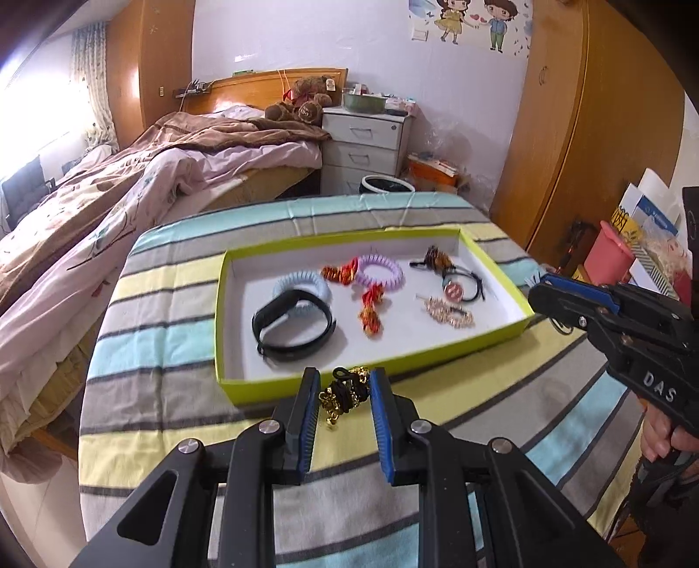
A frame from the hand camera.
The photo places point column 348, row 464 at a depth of fifteen centimetres.
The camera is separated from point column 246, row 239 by thirty-two centimetres.
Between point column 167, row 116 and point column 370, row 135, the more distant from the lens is point column 167, row 116.
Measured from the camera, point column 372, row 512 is thirteen centimetres away.
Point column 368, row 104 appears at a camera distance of ninety-nine centimetres.
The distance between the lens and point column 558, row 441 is sixteen centimetres.
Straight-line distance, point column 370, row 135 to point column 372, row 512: one hundred thirty-two centimetres.
